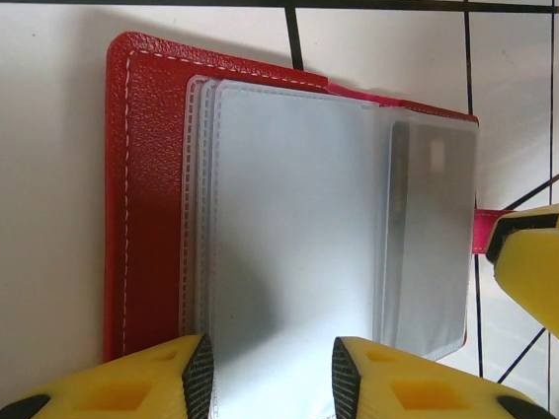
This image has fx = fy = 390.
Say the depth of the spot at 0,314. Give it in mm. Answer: About 71 mm.
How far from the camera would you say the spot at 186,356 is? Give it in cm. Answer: About 8 cm.
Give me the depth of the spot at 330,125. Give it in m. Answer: About 0.11 m.
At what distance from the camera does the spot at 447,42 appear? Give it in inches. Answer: About 6 in.
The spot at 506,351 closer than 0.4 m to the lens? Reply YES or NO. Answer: YES.
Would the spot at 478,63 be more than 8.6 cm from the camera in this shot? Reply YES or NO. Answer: YES.
